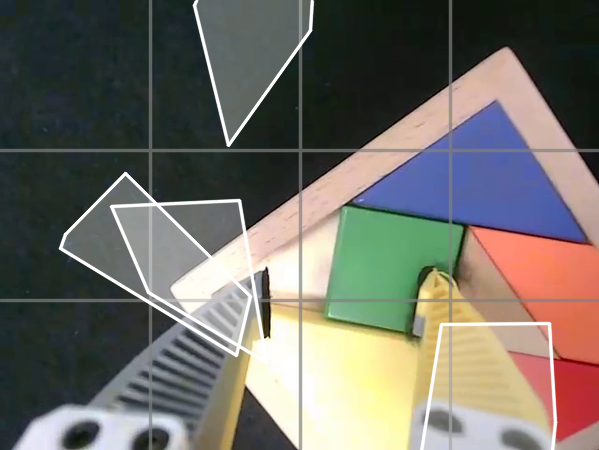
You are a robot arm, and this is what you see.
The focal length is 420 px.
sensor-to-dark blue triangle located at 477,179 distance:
4.7 in
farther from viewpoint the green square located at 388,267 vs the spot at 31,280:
the spot at 31,280
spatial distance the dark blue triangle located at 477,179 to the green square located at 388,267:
1.4 in
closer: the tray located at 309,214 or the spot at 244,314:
the spot at 244,314
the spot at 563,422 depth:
5.2 in
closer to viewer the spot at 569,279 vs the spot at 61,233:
the spot at 569,279
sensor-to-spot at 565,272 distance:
4.8 in
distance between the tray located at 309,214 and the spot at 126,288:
2.6 in
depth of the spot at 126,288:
5.6 in
